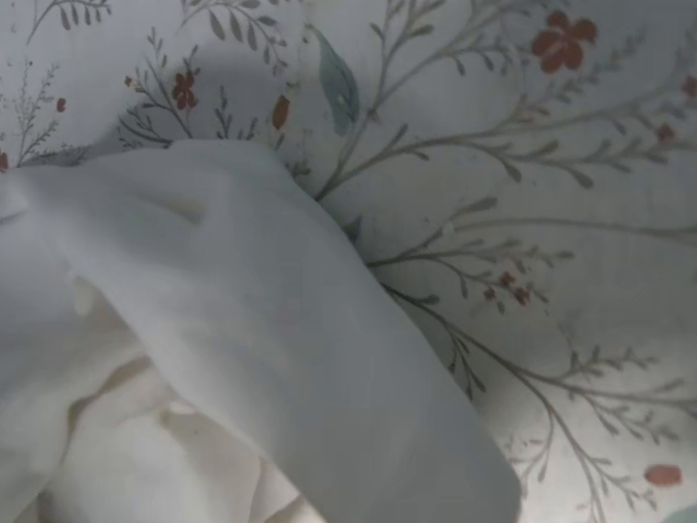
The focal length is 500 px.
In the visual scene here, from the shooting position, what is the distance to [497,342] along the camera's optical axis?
0.13 metres

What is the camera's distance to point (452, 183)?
139mm

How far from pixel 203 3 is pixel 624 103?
0.15 metres

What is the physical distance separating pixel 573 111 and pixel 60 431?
0.467 feet

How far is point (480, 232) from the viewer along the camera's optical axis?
0.441ft

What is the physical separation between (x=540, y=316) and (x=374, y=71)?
0.08 meters

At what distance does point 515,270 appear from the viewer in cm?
12.8

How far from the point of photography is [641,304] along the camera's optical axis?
109 millimetres

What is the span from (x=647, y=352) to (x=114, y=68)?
22.1 cm

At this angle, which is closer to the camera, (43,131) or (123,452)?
(123,452)

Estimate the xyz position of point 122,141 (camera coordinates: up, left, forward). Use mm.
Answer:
(44, 87, 228)

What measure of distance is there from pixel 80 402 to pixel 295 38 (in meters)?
0.12

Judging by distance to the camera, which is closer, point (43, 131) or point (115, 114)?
point (115, 114)

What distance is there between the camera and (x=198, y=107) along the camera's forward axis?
0.20m

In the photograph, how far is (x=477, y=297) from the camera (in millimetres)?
135

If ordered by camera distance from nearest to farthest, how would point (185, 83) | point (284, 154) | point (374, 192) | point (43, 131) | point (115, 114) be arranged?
point (374, 192) < point (284, 154) < point (185, 83) < point (115, 114) < point (43, 131)

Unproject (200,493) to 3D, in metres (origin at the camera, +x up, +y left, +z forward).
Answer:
(-0.053, 0.034, 0.124)

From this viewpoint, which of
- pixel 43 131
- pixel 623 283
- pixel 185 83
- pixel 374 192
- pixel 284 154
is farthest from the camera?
pixel 43 131

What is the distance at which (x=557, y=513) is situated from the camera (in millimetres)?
122

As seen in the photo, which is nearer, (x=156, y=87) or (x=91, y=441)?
(x=91, y=441)

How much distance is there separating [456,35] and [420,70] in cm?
1.3

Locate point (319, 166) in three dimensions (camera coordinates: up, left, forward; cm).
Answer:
(2.8, 0.7, 16.7)

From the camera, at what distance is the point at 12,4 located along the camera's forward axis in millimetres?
270
